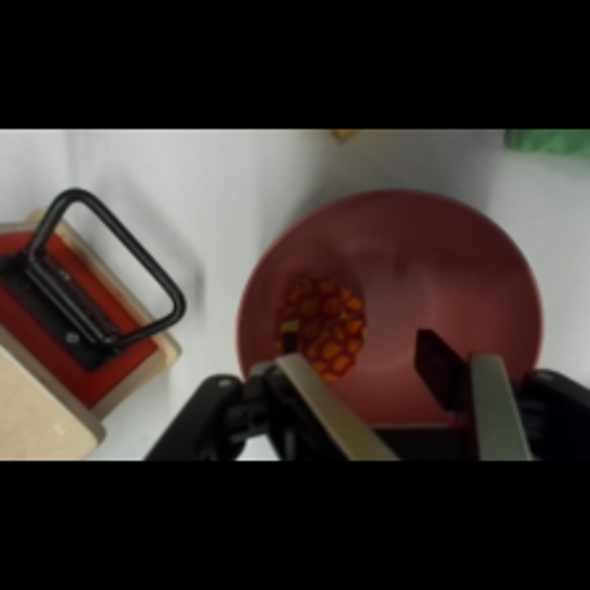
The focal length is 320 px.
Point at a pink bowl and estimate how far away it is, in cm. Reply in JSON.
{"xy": [417, 262], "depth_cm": 22.1}
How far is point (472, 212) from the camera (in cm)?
16.2
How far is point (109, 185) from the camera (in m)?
0.233
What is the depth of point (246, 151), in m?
0.220
